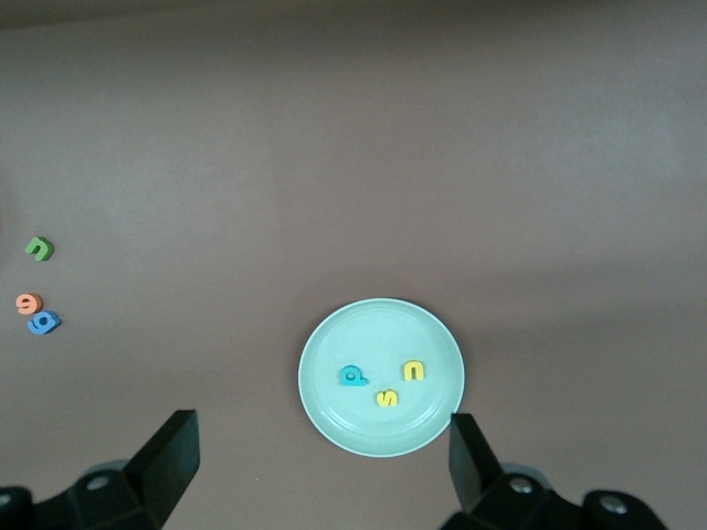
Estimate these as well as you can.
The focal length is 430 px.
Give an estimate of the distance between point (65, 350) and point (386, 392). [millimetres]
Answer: I'd say 409 millimeters.
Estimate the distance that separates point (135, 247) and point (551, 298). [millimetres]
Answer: I'd say 514 millimeters.
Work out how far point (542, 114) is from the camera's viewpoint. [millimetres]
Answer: Point (542, 114) sits about 497 millimeters away.
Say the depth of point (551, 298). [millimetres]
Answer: It's about 519 millimeters away.
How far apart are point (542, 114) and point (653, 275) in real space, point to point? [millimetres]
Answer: Approximately 237 millimeters.
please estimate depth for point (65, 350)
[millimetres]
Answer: About 538 millimeters from the camera.
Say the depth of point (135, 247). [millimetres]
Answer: Approximately 523 millimeters.
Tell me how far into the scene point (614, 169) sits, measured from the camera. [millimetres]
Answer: Roughly 502 millimeters from the viewpoint.
